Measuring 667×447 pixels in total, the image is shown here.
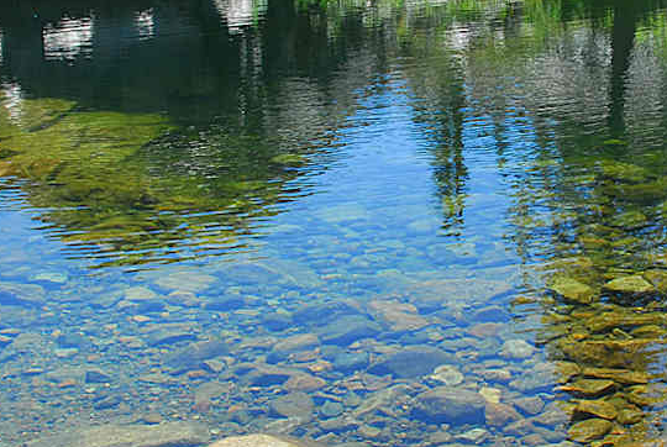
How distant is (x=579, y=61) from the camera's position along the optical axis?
57.0ft

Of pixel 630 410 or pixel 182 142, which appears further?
pixel 182 142

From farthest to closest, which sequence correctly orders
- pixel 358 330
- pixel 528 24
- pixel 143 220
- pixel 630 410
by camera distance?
pixel 528 24, pixel 143 220, pixel 358 330, pixel 630 410

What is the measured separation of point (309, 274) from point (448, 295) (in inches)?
48.1

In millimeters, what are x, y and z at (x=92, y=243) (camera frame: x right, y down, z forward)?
(-2088, 177, 9385)

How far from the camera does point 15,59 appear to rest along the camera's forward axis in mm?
21008

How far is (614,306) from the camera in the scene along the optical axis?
709cm

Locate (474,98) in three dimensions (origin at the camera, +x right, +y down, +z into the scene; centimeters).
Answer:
(204, -181, 1494)

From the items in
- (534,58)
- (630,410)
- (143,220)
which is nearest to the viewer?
(630,410)

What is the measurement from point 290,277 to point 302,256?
51 cm

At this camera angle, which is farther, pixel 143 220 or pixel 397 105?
pixel 397 105

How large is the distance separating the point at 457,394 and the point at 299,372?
3.42ft

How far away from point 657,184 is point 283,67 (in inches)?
392

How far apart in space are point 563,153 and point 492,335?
5.12 meters

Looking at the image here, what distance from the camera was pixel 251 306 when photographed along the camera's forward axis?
7.66 metres

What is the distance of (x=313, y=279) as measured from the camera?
8.17 metres

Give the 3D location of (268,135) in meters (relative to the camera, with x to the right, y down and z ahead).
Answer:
(-0.81, -1.13, 13.52)

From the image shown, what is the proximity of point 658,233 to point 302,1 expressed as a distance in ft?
71.8

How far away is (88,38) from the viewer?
23597mm

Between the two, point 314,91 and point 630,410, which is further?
point 314,91

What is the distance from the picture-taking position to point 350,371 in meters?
6.56

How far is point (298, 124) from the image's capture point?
14.2m

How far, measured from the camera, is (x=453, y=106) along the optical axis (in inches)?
571
